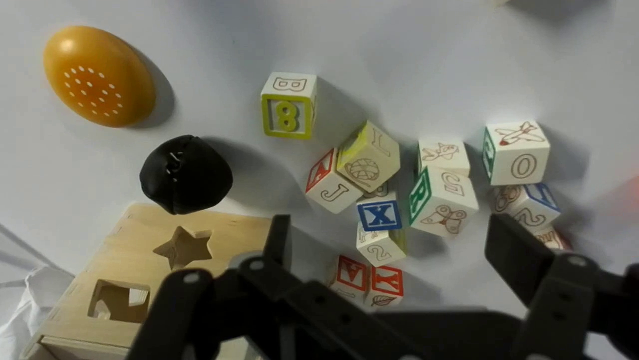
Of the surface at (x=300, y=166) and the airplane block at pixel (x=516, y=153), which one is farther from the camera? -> the surface at (x=300, y=166)
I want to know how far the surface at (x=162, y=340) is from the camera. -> ~3.3 inches
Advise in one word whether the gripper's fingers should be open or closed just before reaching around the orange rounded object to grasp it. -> Open
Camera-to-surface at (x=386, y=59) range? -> ~8.9 inches
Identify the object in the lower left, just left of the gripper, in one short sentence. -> It is a light wooden box with shaped cutouts, including a star.
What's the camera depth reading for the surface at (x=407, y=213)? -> ~11.9 inches
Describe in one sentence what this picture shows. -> A gripper is positioned over a white surface scattered with letter and picture blocks, an orange rounded object with white dots, a black rounded object and a wooden box with shaped holes.
